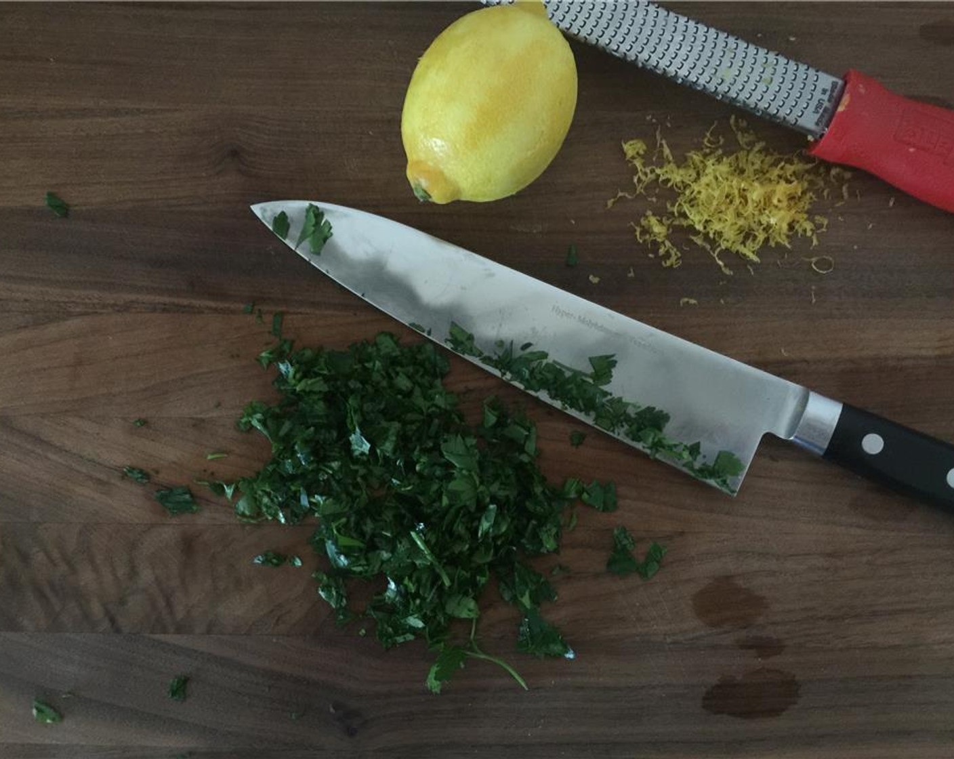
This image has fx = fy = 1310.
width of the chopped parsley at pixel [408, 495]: 11.6 cm
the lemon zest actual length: 8.5 cm
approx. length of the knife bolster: 2.0 cm
